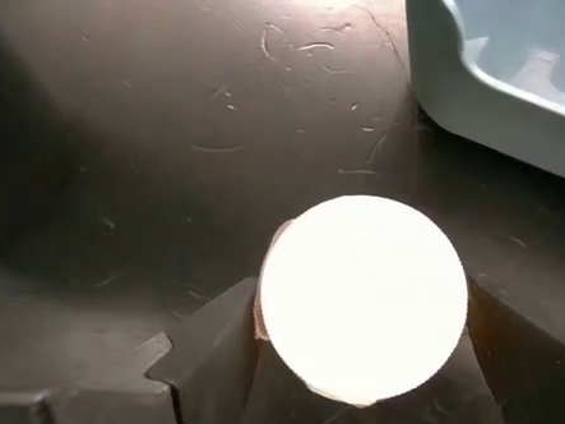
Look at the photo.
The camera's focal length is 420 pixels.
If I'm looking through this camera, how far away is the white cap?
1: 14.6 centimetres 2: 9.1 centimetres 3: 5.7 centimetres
2
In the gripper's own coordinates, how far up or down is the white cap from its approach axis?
Up by 1.0 centimetres
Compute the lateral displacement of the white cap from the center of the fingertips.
Left by 0.3 centimetres
